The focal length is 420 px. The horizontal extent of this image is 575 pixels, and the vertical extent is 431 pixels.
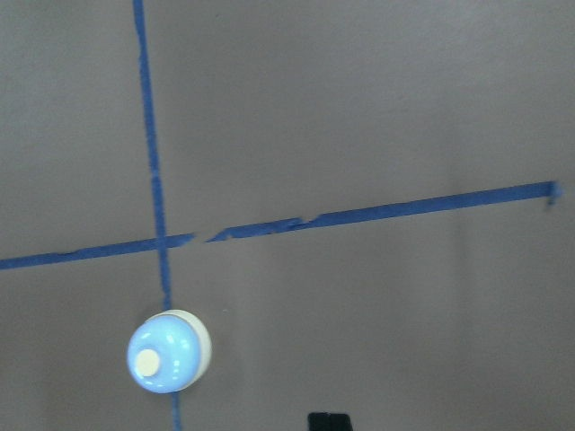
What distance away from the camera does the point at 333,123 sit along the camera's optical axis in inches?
12.90

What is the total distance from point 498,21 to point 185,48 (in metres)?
0.249

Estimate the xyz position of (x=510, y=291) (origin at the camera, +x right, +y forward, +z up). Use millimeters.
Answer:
(157, 294, -55)

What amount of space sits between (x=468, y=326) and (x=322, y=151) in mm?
169

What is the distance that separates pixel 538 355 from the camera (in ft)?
0.947

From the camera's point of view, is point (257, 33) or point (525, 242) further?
point (257, 33)

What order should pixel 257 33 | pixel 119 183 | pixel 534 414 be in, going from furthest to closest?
pixel 119 183 → pixel 257 33 → pixel 534 414

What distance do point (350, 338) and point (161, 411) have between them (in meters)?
0.178

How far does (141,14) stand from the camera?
37.3 cm

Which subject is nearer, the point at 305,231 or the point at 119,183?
the point at 305,231

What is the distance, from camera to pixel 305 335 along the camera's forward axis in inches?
12.89

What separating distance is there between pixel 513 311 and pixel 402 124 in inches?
6.15

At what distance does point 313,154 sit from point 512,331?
0.637 ft

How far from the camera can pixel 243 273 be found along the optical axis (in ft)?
1.121

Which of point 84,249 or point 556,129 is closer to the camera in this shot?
point 556,129

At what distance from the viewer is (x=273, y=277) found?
33.5cm

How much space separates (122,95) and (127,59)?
0.108 feet

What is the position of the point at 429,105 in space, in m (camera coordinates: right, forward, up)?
(0.105, 0.311, 0.082)

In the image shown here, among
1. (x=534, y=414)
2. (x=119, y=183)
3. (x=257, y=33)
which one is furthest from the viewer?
(x=119, y=183)

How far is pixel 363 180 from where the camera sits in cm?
32.1

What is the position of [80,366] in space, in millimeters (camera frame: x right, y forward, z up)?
(-190, 378, -139)

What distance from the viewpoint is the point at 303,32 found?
0.337 metres

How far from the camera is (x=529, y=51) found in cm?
29.6
